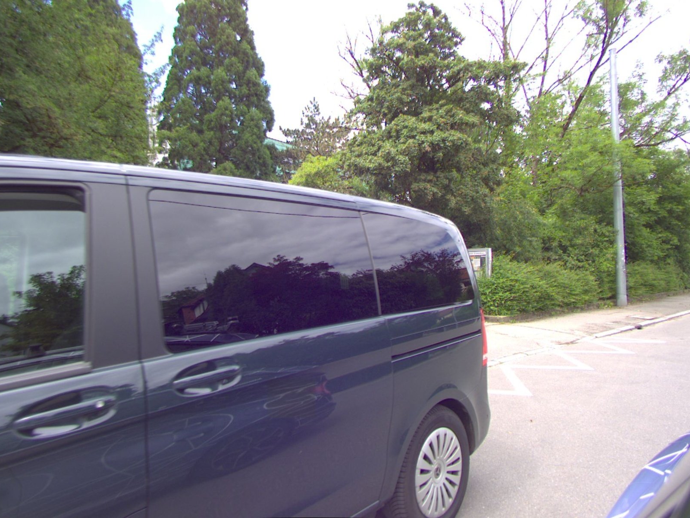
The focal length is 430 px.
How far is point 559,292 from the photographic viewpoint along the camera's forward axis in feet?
43.2

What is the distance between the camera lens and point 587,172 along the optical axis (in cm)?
1594

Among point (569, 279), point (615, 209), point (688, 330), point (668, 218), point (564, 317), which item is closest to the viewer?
point (688, 330)

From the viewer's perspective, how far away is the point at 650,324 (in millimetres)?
11822

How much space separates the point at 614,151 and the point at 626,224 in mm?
2902

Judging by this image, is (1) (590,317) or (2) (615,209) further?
(2) (615,209)

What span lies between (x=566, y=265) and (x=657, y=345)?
7539mm

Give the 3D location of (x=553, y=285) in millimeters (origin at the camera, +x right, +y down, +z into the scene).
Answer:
(5964, 718, 12872)

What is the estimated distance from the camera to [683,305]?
15699mm

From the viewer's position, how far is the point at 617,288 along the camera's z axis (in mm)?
16770

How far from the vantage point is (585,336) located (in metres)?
9.51

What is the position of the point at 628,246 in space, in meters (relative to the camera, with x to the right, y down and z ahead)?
(11.91, -0.51, 19.05)

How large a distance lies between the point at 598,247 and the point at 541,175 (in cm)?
672

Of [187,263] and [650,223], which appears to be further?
[650,223]

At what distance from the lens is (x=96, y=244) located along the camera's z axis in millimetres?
1244

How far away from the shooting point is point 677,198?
2053cm

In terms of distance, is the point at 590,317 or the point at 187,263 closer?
the point at 187,263

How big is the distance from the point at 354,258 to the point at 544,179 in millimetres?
21199

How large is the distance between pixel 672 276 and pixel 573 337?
48.4 ft

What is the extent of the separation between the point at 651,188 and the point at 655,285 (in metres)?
4.56

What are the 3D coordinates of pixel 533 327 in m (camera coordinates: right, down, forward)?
(4.31, 1.52, 10.28)

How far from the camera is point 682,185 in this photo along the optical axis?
20627mm

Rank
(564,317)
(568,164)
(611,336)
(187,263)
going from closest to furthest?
(187,263) → (611,336) → (564,317) → (568,164)
